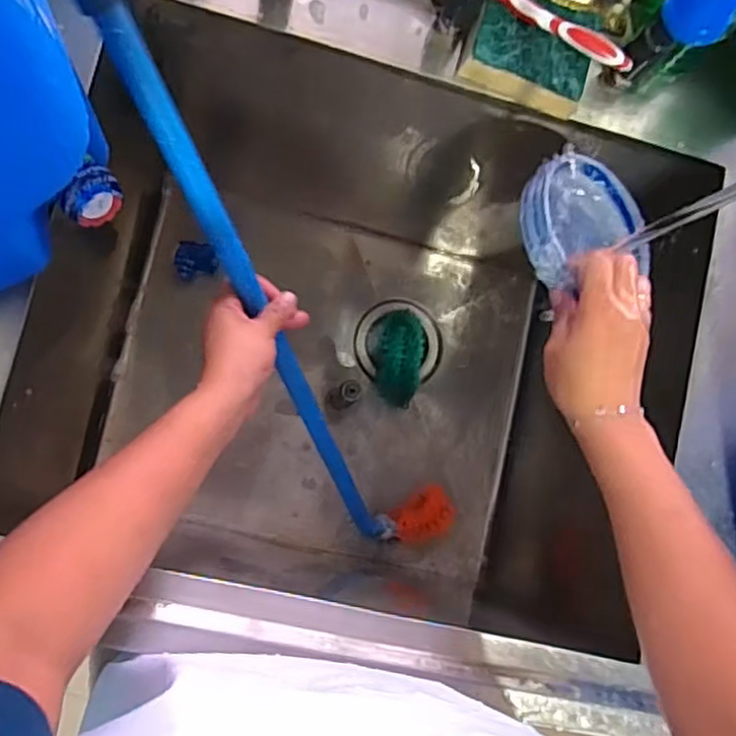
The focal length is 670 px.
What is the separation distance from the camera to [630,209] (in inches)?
22.67

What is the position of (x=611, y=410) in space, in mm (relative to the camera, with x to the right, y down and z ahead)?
(165, 31, 470)

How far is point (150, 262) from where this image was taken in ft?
2.77

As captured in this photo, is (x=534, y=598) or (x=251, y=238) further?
(x=251, y=238)

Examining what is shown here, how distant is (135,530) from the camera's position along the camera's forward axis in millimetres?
406

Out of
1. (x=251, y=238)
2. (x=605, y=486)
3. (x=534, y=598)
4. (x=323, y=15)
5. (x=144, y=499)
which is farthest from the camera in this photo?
(x=251, y=238)

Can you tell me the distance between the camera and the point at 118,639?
460 mm

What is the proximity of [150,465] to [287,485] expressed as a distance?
0.44 meters

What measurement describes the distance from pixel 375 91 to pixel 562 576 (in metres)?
0.63

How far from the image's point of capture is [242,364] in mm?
490

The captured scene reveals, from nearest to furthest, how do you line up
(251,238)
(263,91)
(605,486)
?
(605,486) → (263,91) → (251,238)

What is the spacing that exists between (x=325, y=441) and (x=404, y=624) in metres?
0.22

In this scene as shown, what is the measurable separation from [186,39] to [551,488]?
0.68 metres

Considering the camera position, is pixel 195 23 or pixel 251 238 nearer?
pixel 195 23

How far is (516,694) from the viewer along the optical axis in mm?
508

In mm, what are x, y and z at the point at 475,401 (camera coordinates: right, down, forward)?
(143, 48, 920)

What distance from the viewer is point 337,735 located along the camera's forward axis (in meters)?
0.29

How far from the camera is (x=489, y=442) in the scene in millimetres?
912

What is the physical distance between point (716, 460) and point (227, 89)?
0.69m

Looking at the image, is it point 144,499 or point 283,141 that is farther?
point 283,141

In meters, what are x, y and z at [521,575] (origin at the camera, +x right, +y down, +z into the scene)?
(0.183, 0.253, 0.812)

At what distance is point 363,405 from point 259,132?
1.253 ft

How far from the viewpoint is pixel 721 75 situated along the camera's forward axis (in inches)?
25.31
